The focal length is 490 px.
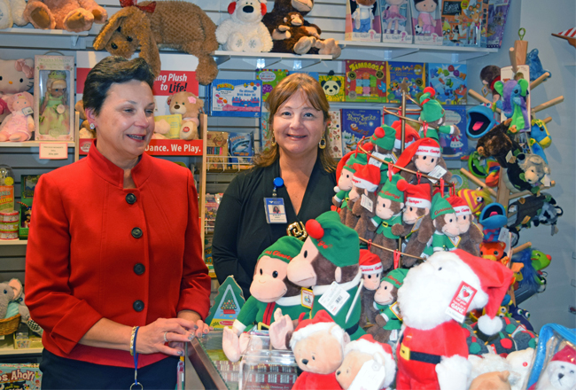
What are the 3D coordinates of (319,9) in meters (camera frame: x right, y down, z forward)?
(0.25, -1.46, 3.85)

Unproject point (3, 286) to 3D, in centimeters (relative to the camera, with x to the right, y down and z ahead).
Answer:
(-176, 57, 303)

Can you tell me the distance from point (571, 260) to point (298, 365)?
3244 mm

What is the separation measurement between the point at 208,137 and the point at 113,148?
1.91m

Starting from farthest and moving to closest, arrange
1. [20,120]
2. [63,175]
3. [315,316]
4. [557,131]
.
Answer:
1. [557,131]
2. [20,120]
3. [63,175]
4. [315,316]

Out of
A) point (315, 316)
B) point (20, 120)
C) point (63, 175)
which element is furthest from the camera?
point (20, 120)

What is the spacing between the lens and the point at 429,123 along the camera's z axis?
1.55m

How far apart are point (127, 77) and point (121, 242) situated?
0.48 m

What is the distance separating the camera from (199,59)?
10.9ft

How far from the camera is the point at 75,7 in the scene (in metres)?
3.15

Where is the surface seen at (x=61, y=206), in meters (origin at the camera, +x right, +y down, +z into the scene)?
(-0.65, 0.03, 1.40)

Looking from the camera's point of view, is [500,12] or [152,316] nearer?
[152,316]

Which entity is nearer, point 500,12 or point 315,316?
point 315,316

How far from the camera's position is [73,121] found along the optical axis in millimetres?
3135

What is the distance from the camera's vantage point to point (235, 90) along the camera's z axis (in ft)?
11.5

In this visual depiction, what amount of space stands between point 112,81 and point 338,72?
109 inches

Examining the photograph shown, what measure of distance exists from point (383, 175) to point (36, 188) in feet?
3.41

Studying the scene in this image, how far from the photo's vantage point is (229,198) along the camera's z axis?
2035 millimetres

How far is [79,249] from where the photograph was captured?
141cm

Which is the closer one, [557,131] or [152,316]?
[152,316]

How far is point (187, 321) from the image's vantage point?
1406 mm

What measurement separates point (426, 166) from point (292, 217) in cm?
66

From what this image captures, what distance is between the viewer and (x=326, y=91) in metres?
3.76
